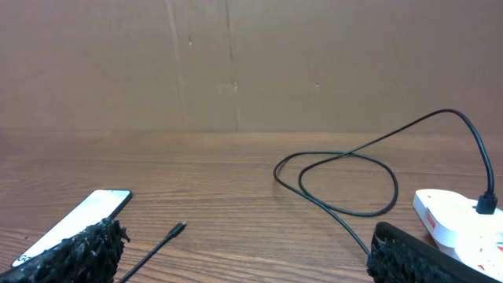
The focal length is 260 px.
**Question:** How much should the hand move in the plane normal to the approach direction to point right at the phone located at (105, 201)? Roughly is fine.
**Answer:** 237 millimeters left, 192 millimeters down

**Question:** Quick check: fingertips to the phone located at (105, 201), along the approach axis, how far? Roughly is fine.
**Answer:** about 262 millimeters

